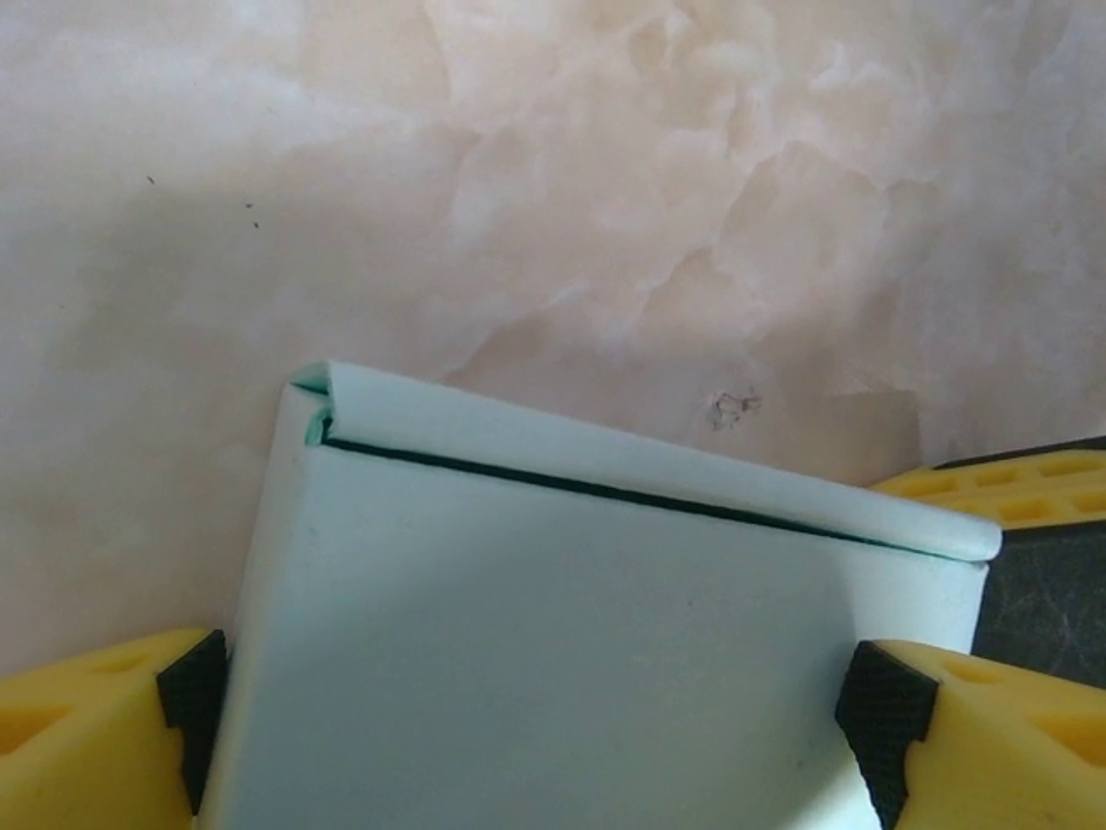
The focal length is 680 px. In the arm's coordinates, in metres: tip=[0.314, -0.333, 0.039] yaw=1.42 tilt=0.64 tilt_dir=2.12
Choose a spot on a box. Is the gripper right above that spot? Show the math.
Box: pixel (588, 640)
Spot straight below the gripper: (547, 668)
Gap right in the picture ≈ -0.002 m
Gap up in the picture ≈ 0.010 m
Picture right, in the arm's axes = (cos(yaw), sin(yaw)) = (cos(1.42), sin(1.42)) = (0.150, 0.989)
Picture up, in the arm's axes = (-sin(yaw), cos(yaw)) = (-0.989, 0.150)
Move = gap right × picture right + gap up × picture up = -0.002 × (0.150, 0.989) + 0.010 × (-0.989, 0.150) = (-0.010, 0.000) m
Goal = tip + move = (0.314, -0.333) + (-0.010, 0.000) = (0.304, -0.333) m
Distance to move = √((-0.010)² + 0.000²) = 0.010 m
Lined up (within 0.02 m)? 0.010 < 0.02, so yes
